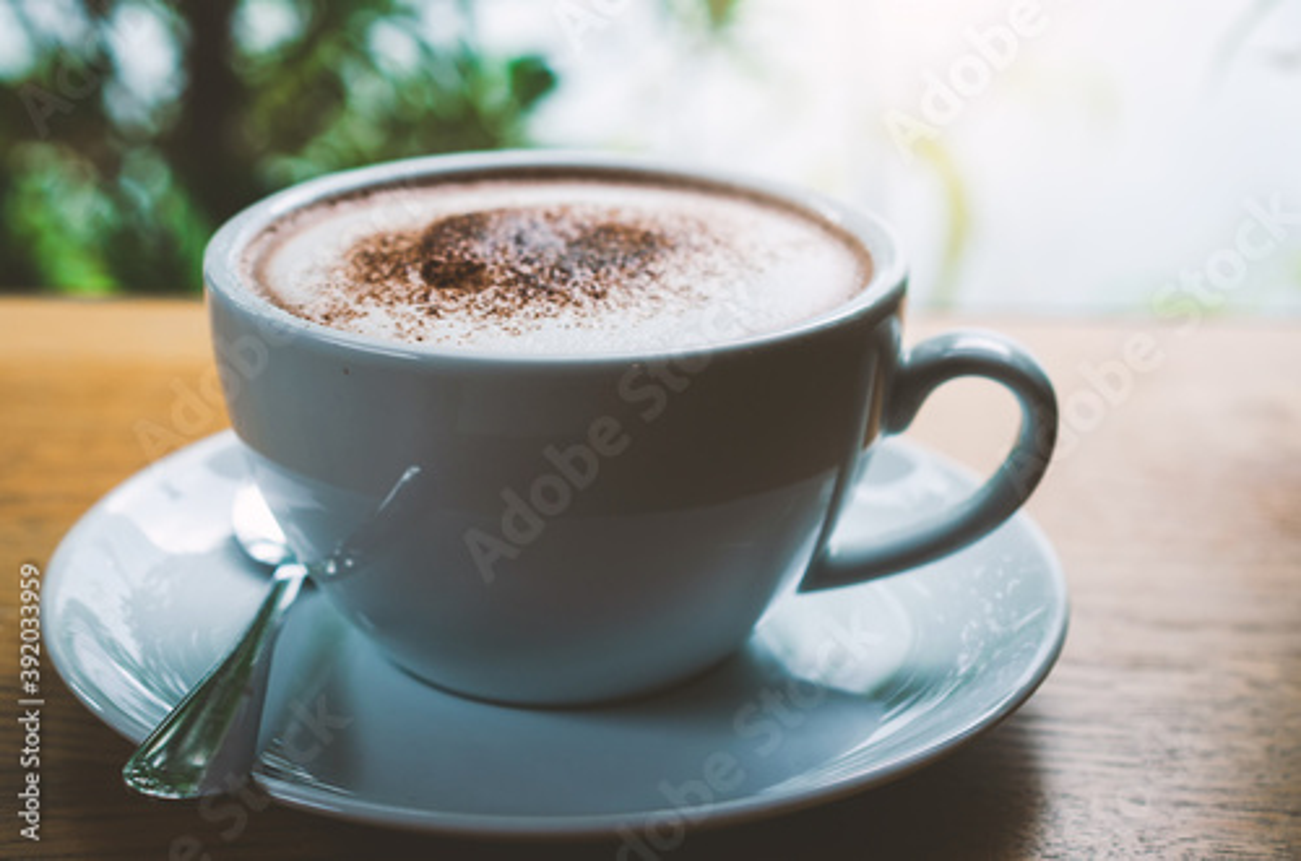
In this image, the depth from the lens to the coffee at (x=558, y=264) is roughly 30.7 centimeters.
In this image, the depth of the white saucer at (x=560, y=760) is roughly 27.0 centimeters.
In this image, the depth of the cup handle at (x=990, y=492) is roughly 29.5 centimeters.
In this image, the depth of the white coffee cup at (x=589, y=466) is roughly 26.0 centimeters.
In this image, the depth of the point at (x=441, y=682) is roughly 28.8 centimeters.
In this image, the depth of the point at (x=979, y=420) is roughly 40.3 centimeters.
